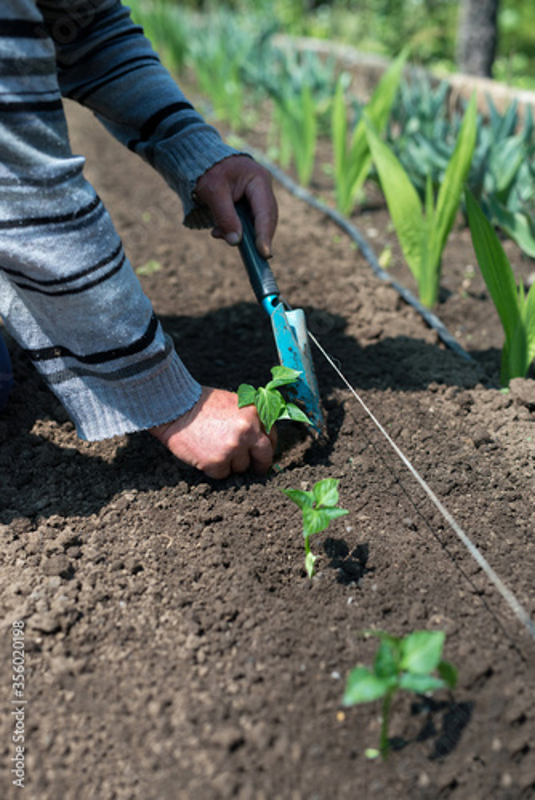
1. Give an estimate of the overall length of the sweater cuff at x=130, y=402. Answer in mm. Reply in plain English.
121 mm.
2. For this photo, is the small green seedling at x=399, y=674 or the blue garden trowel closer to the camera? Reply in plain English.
The closer one is the small green seedling.
